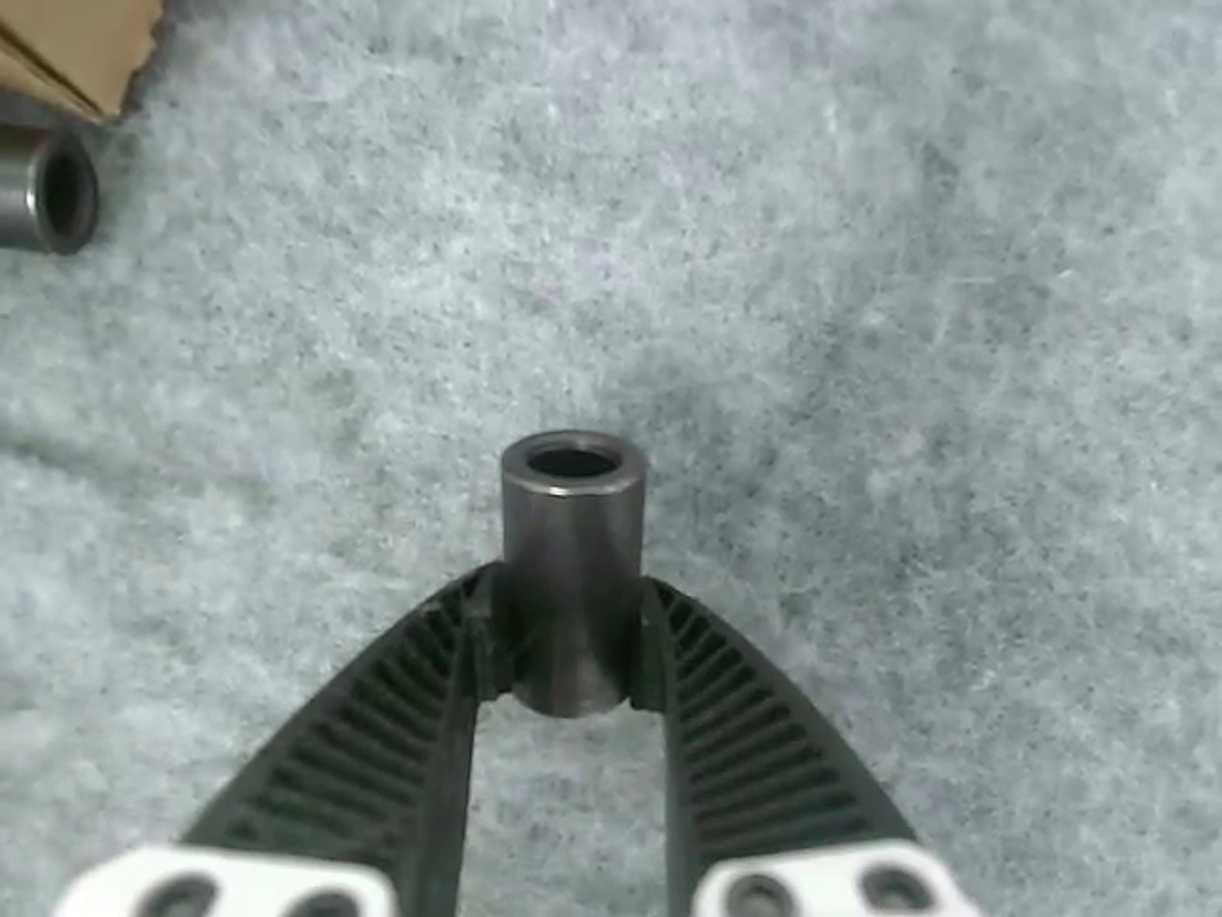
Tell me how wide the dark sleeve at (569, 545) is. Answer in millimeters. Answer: Just about 18 mm.
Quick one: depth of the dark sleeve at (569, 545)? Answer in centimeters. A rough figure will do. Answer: It's about 11 cm away.
